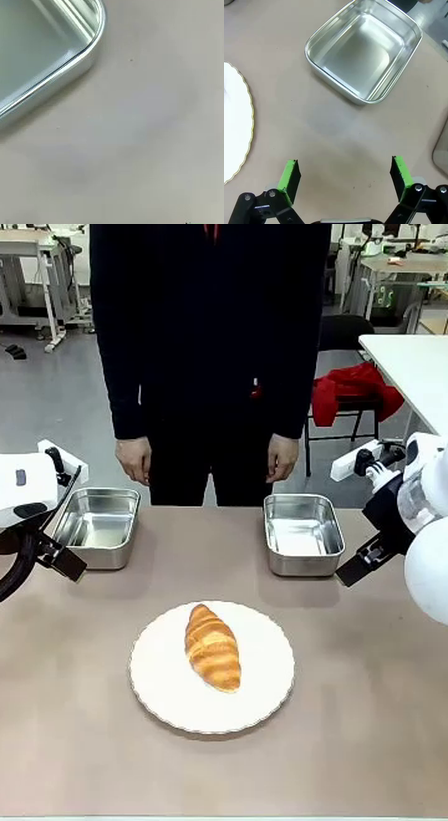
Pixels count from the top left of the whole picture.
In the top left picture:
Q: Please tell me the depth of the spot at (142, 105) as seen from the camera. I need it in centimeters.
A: About 24.3 cm.
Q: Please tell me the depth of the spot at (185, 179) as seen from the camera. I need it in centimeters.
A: About 23.3 cm.
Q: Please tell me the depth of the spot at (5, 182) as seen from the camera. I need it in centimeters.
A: About 23.4 cm.
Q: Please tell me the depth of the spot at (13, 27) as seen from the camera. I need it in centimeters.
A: About 25.4 cm.
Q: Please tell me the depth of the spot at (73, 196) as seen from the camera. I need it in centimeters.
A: About 23.2 cm.
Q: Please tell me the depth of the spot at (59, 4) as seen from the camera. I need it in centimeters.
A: About 25.6 cm.
